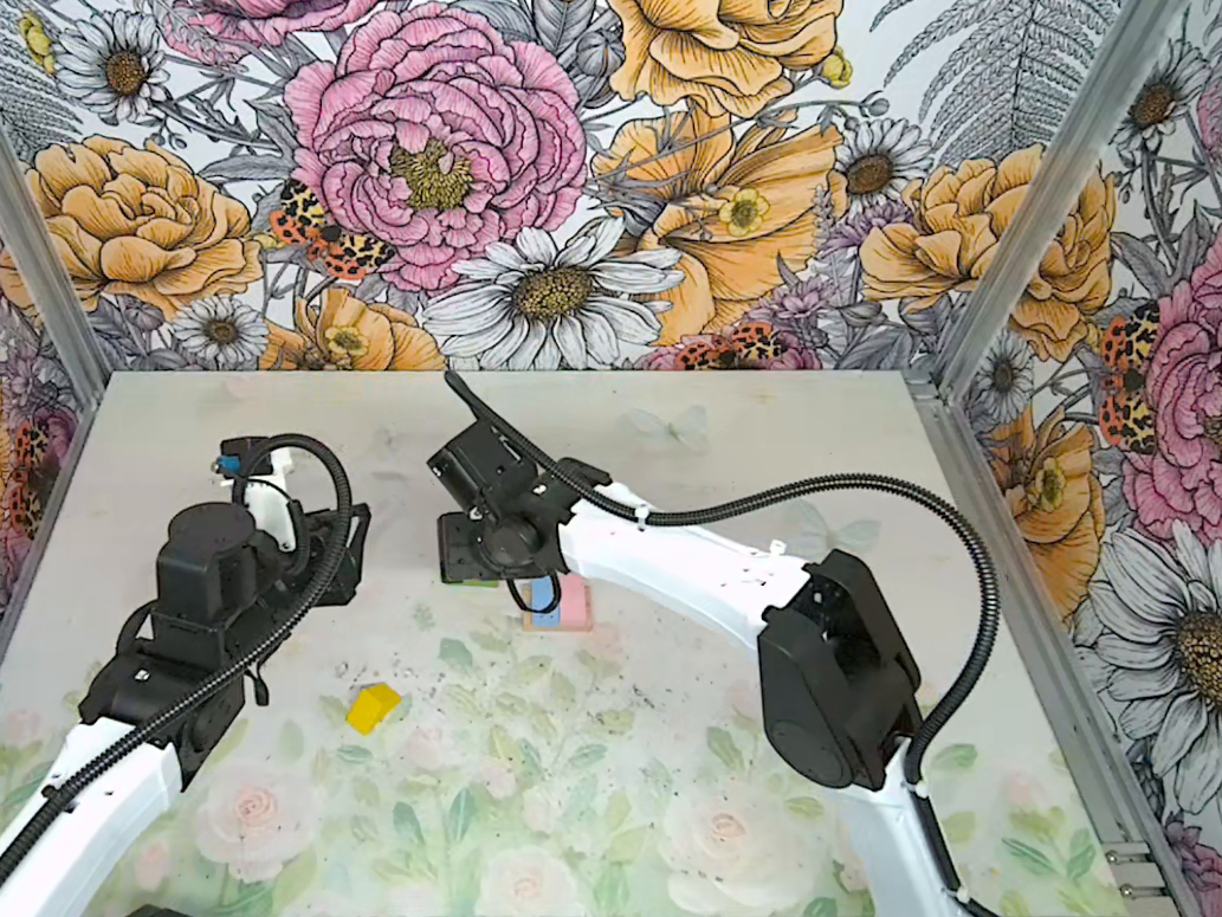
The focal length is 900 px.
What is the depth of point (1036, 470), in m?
1.11
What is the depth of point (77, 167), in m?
1.01
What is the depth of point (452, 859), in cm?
83.7
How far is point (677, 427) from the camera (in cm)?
117.8
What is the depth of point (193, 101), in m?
0.96
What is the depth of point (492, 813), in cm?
86.3
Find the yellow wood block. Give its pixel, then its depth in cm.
(377, 702), 91.9 cm
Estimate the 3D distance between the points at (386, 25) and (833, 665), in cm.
73.7
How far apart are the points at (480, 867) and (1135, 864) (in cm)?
63.0
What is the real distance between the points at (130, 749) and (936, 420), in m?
1.11
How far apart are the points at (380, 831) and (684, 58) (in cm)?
83.1
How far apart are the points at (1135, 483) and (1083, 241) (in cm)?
28.2
